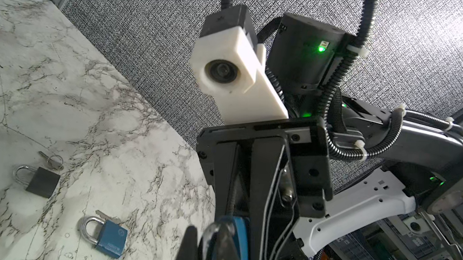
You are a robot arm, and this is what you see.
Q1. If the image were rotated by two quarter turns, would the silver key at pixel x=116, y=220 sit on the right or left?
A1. right

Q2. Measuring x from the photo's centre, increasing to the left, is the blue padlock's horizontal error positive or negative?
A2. positive

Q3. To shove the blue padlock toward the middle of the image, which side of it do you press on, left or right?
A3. left

